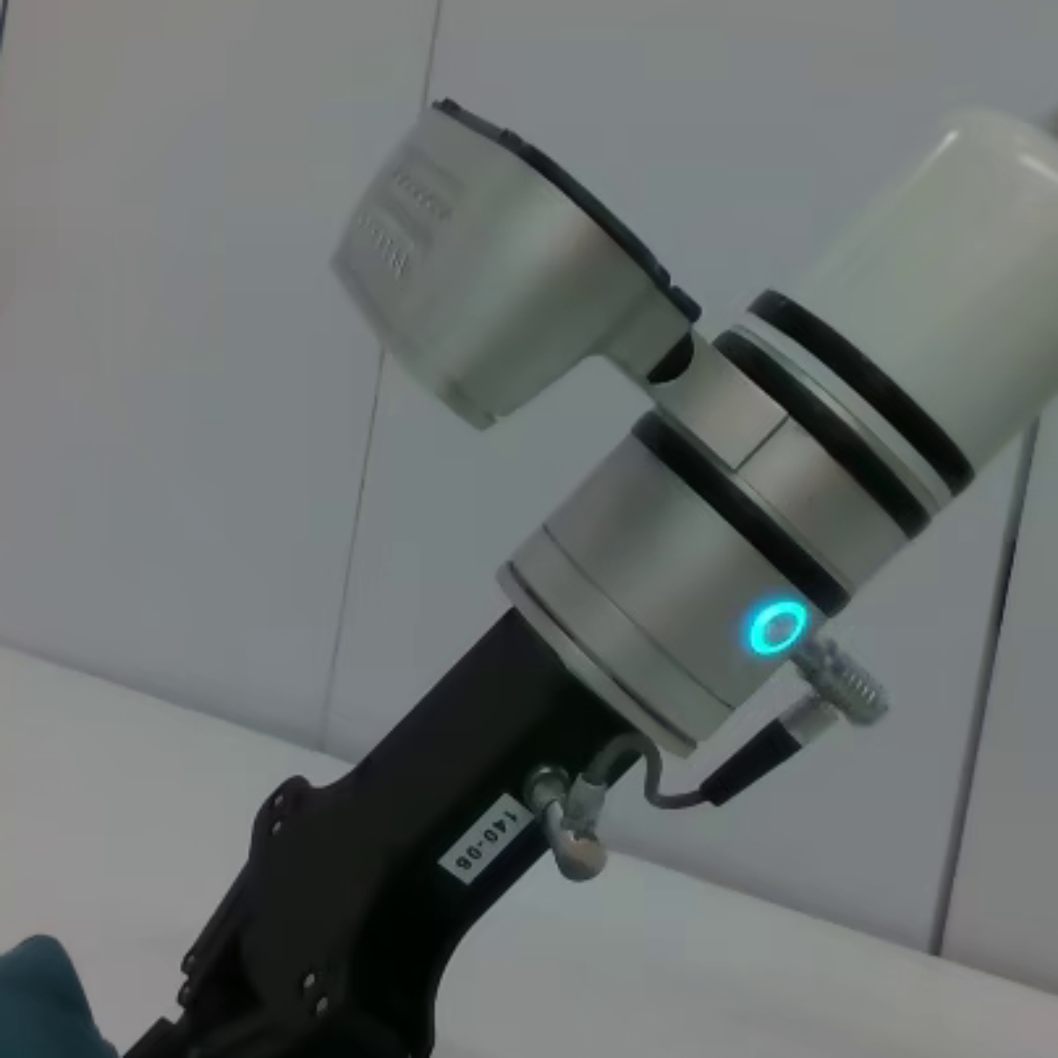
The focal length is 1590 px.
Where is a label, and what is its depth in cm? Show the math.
Position in the image: (506, 820)
Edges: (453, 874), (522, 805)
Apparent size = √((522 - 453)² + (874 - 805)²) = 98 px
Real size ≈ 2.4 cm
Depth = focal length · real size / apparent size = 1590 · 2.4 / 98 = 38.9 cm
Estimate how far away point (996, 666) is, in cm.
77.0
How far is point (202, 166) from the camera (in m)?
1.099
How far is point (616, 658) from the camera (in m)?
0.373
